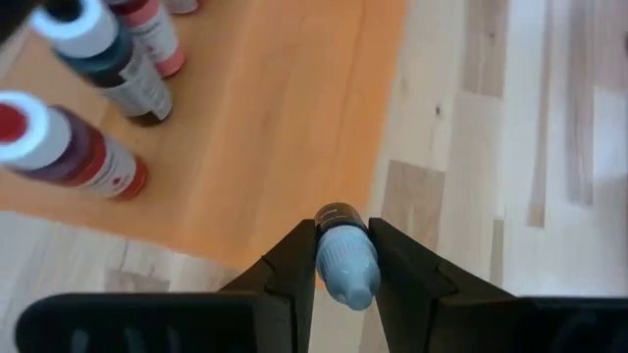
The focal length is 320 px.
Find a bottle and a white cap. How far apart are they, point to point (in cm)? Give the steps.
Bottle: pixel (55, 150), depth: about 12.9 cm
White cap: pixel (35, 133), depth: about 12.0 cm
Offset in the image plane: about 0.6 cm
Depth offset = 12.9 - 12.0 = 0.9 cm
Total distance = sqrt(offset in the image plane^2 + depth offset^2) = sqrt(0.6^2 + 0.9^2) = 1.1 cm
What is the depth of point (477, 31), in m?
0.277
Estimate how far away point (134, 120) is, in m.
0.205
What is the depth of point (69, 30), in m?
0.129
